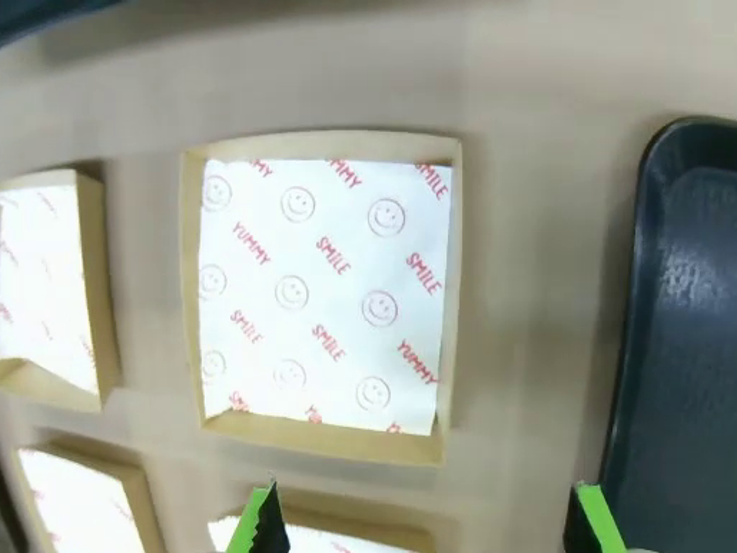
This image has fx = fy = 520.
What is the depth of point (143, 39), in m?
0.223
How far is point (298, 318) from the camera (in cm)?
25.6
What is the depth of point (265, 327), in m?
0.260
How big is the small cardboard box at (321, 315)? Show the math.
Real size ≈ 15.6 cm
Edge pixels: (321, 132), (321, 453)
Size in the image = 453 - 132 = 321 px
